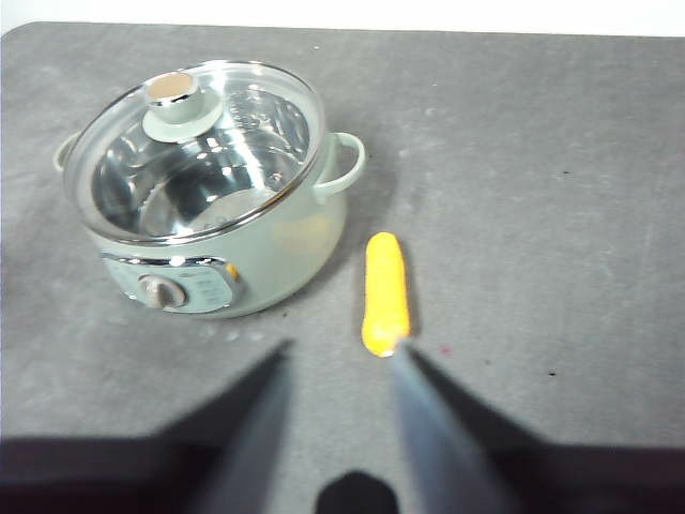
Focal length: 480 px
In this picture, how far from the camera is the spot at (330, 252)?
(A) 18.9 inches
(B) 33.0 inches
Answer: (A) 18.9 inches
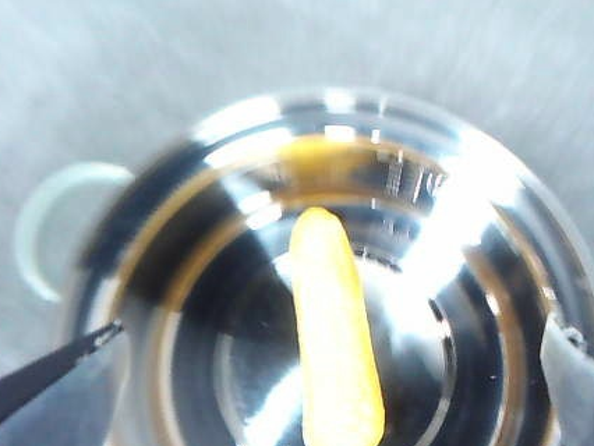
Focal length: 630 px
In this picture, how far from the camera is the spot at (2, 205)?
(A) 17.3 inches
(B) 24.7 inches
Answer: (A) 17.3 inches
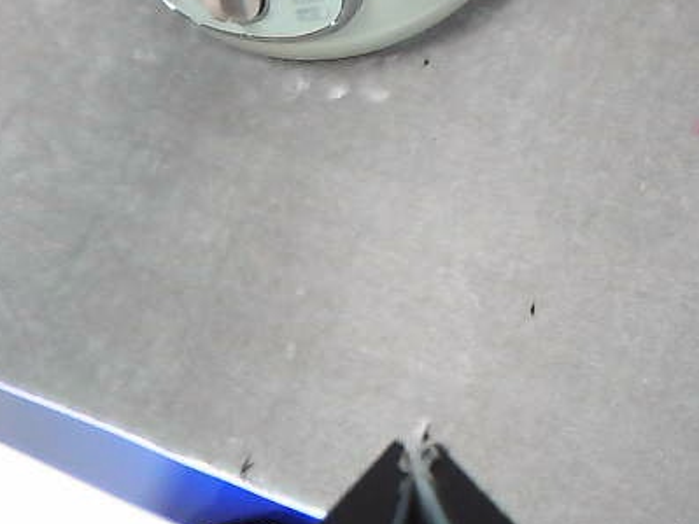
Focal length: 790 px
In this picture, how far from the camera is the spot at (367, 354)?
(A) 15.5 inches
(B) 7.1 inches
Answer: (A) 15.5 inches
